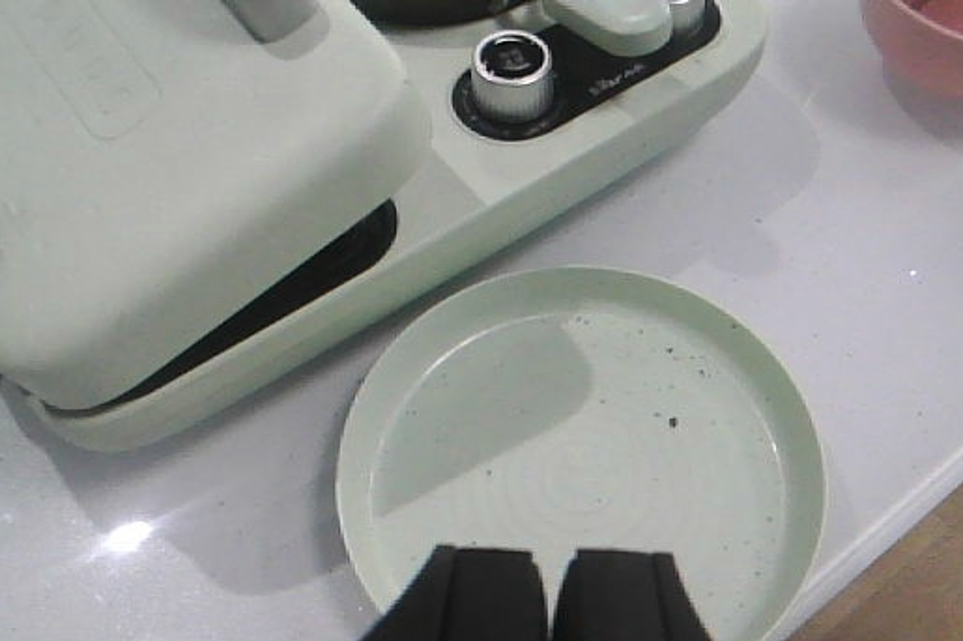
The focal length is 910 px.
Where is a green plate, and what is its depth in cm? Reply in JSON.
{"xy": [563, 410], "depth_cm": 37.7}
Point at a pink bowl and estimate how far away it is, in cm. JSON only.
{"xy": [962, 47], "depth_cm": 43.3}
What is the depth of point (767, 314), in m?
0.409
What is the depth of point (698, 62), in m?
0.401
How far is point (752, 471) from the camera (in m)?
0.365
